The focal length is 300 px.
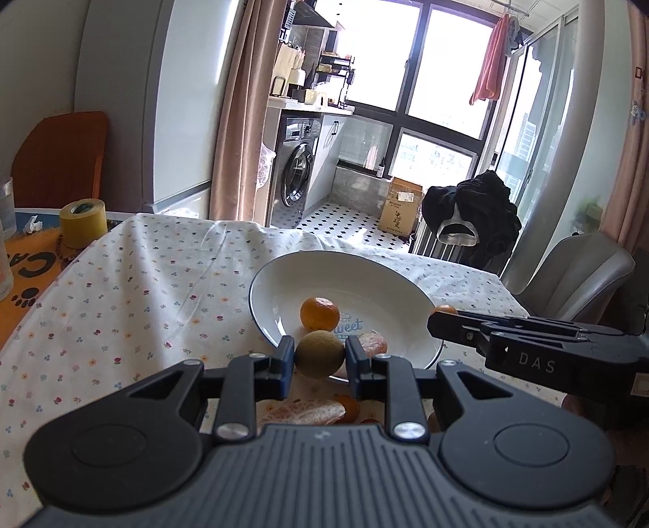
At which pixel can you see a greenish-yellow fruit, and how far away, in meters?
(319, 354), 0.133 meters

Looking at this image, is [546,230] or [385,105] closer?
[546,230]

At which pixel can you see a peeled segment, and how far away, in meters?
(374, 344), 0.277 meters

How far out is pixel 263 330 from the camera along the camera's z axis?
0.826 ft

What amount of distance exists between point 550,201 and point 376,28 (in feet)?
7.459

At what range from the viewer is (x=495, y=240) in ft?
3.502

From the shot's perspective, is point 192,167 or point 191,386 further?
point 192,167

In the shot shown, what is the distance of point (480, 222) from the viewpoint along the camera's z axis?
3.575 ft

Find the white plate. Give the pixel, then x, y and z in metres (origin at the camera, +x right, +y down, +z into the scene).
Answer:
(284, 280), at (-0.041, 0.011, 0.342)

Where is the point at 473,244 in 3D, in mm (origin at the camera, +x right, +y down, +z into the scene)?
(624, -107, 1114)

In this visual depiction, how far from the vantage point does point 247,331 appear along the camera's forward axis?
0.971 ft

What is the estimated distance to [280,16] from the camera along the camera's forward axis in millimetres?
895

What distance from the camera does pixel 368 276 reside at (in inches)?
15.11

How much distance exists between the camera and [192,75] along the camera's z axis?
75.9cm

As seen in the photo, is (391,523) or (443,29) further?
(443,29)

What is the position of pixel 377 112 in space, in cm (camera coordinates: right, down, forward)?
(52.6, -146.0, 247.5)

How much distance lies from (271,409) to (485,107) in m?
2.853

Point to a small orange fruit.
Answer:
[349,407]

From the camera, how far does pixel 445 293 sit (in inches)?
17.41

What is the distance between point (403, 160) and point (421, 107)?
54.9cm

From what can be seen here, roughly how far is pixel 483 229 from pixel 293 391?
3.658 ft
